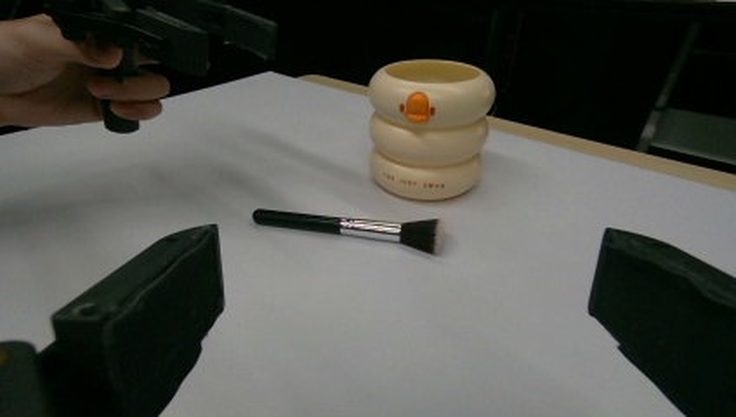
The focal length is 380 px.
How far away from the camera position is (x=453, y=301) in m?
0.233

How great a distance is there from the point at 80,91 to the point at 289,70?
3.043ft

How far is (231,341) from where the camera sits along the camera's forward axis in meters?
0.211

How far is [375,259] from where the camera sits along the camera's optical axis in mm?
266

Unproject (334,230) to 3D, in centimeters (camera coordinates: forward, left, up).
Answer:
(28.6, 2.5, -1.7)

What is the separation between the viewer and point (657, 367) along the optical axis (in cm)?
7.0

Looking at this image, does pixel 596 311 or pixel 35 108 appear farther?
pixel 35 108

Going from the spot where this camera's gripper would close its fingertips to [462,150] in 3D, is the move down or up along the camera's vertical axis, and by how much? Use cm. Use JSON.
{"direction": "up", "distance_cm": 5.2}

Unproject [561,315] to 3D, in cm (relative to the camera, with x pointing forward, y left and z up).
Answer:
(22.2, -11.5, -6.3)

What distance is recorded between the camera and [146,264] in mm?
62

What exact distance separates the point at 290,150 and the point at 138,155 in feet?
0.555

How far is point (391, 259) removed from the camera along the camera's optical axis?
0.266 meters

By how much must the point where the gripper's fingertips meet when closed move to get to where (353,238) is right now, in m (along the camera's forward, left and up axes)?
(0.173, 0.020, -0.017)

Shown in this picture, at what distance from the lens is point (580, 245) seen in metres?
0.274

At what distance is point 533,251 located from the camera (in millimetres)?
270

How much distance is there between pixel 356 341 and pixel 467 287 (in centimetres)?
8.0

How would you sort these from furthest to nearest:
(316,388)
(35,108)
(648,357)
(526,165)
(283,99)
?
(283,99) → (526,165) → (35,108) → (316,388) → (648,357)

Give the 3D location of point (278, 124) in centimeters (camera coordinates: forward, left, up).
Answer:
(48.3, 11.4, 10.7)

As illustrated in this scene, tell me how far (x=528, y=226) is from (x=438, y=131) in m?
0.102

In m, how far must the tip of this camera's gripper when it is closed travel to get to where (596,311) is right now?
0.054

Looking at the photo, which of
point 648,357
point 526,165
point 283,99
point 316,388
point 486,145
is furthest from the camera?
point 283,99

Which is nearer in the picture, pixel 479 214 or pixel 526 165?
pixel 479 214

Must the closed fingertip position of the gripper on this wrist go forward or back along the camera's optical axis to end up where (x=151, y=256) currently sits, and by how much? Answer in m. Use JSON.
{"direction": "back", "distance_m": 0.047}

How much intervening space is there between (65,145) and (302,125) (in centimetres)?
27.8

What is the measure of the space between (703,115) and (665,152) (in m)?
0.160

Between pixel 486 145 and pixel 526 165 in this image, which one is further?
pixel 486 145

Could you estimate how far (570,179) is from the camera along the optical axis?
35.2 centimetres
